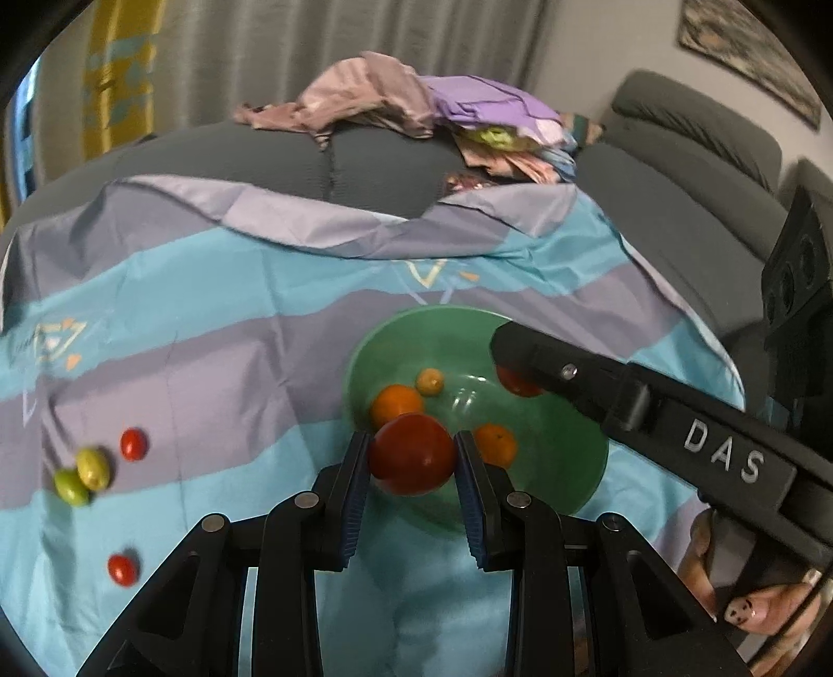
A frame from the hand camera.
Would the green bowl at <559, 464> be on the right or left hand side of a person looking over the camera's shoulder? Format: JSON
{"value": "right"}

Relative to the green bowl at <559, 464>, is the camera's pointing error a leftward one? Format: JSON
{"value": "yes"}

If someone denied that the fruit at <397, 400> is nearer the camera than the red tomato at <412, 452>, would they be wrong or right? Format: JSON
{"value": "right"}

